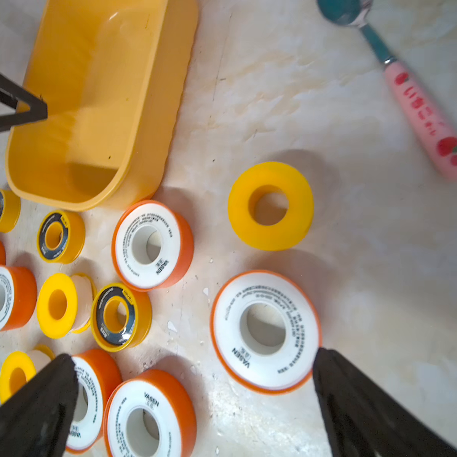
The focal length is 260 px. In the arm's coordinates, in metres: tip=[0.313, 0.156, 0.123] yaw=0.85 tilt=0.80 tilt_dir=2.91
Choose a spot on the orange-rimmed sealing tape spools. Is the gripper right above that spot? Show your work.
Orange-rimmed sealing tape spools: at (265, 333)
Where the gripper would land: (261, 326)
Gap right in the image: about 0.002 m
Gap up in the image: about -0.004 m
Image right, in the arm's axes = (cos(yaw), sin(yaw)) = (cos(0.85), sin(0.85)) = (0.660, 0.751)
Image up, in the arm's axes = (-sin(yaw), cos(yaw)) = (-0.751, 0.660)
Move = gap right * image right + gap up * image up = 0.002 * (0.660, 0.751) + (-0.004) * (-0.751, 0.660) = (0.004, -0.001) m
Target = tip + move = (0.313, 0.156) + (0.004, -0.001) = (0.317, 0.155) m
Distance to move = sqrt(0.004^2 + (-0.001)^2) = 0.004 m
Lined up (within 0.02 m)? 0.004 < 0.02, so yes
